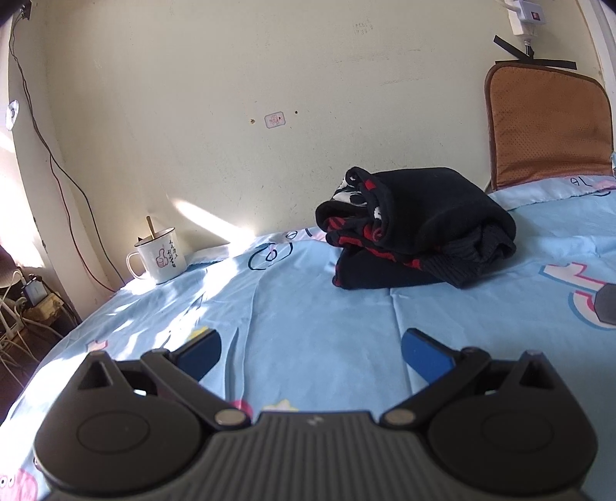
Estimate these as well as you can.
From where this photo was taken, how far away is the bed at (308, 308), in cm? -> About 28.1 cm.
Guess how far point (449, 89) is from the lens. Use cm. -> About 37.5 cm.
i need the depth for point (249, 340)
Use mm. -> About 259 mm.
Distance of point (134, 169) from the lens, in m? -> About 0.495 m.
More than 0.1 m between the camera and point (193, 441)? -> Nope.
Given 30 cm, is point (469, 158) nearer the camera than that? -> Nope.
